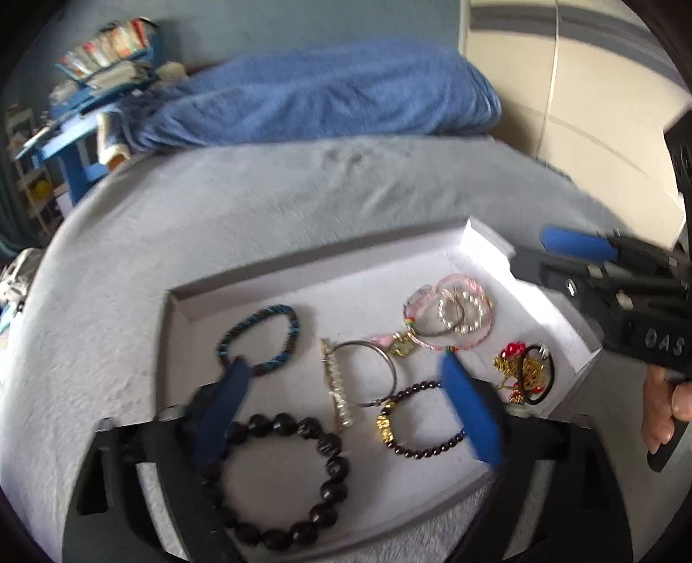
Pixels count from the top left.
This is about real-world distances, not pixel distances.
straight-line distance pixel [491, 200] to pixel [341, 386]	394mm
pixel [145, 234] observed depth	297mm
pixel [491, 200] camera distance	387mm
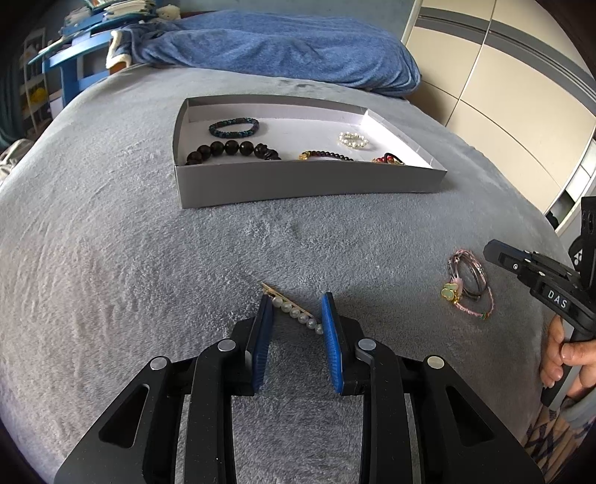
straight-line distance the green clover charm at [449, 292] to the grey tray at [298, 181]	145mm
the grey blanket at [148, 261] observed depth	118mm
the green clover charm at [449, 292] camera distance	146mm
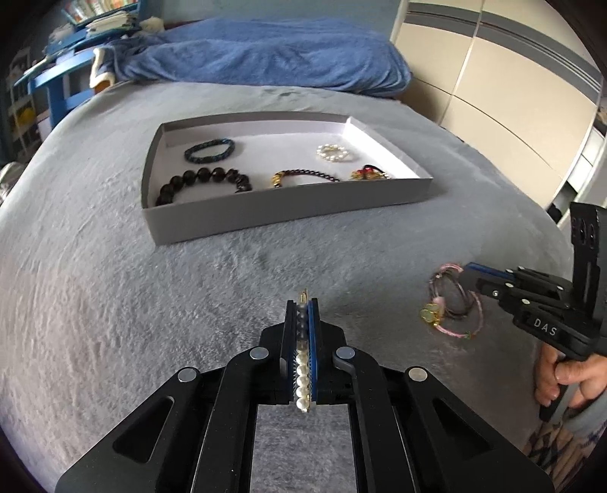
straight-line distance pixel [437, 283] to pixel [183, 255]	205mm
the blue blanket at [266, 57] observed depth	667mm
the grey bedspread at [114, 303] camera distance	114mm
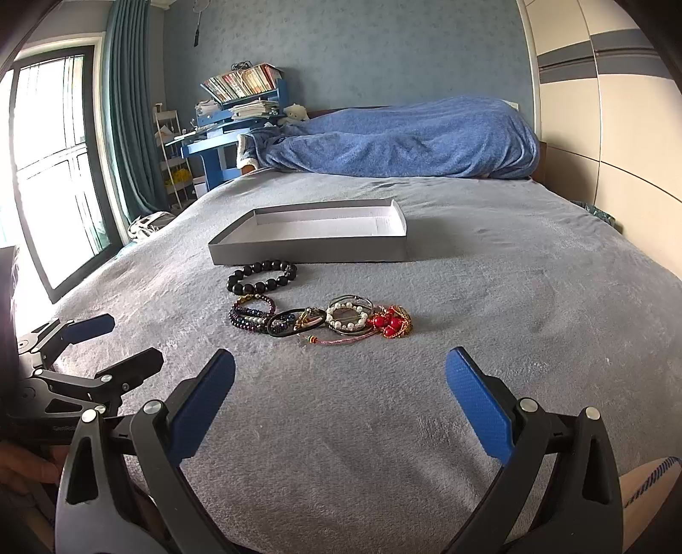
straight-line distance the blue blanket at [396, 139] to pixel [283, 470]	1166mm
pixel [283, 470] observed depth	129mm
the blue blanket at [396, 139] camera distance	998mm
